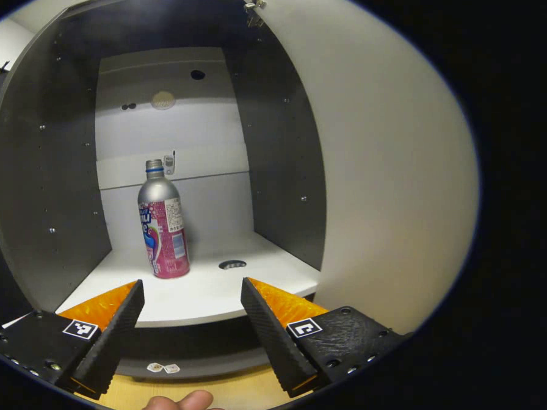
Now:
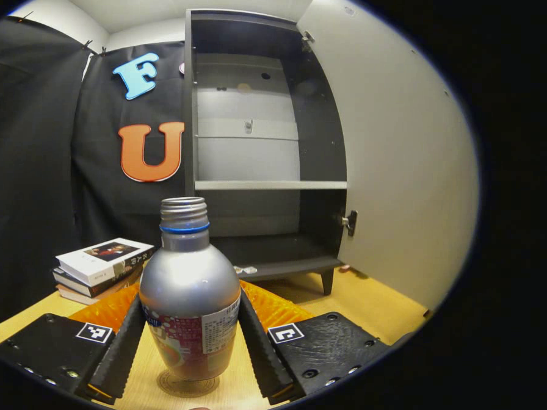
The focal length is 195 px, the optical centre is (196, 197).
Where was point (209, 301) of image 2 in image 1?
moved
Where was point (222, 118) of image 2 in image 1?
[130, 154]
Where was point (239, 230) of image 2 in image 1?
hidden
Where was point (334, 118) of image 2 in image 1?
[314, 150]
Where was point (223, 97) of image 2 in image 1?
[131, 119]
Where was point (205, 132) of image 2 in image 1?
[107, 180]
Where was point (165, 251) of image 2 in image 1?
moved
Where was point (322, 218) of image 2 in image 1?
hidden
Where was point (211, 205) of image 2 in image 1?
hidden
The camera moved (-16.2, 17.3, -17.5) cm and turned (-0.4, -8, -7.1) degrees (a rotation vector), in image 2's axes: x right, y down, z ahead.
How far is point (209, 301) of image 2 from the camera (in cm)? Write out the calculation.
Same point in image 1: it moved, so can't triangulate
Depth ≈ 8.4 cm
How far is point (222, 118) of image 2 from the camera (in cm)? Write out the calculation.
Same point in image 1: (130, 154)
Lens distortion: too large to triangulate
Depth ≈ 59.9 cm
